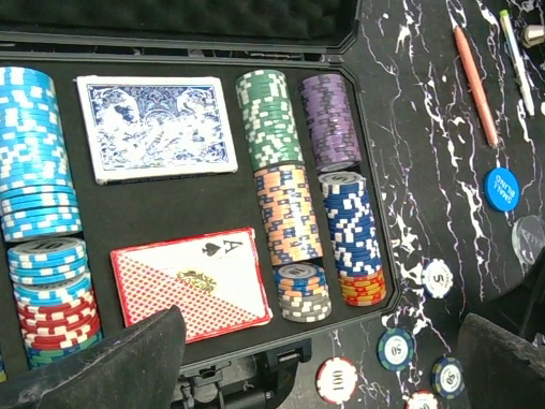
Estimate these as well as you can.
Compute the distance along the gripper's forward axis from the finger tips to the orange pen. Reply in plain English. It's 38.4 centimeters.
How much left-right adjustment before the fingers are lined up with the orange pen? Reply in plain English. Looks like 17.4 centimeters to the right.
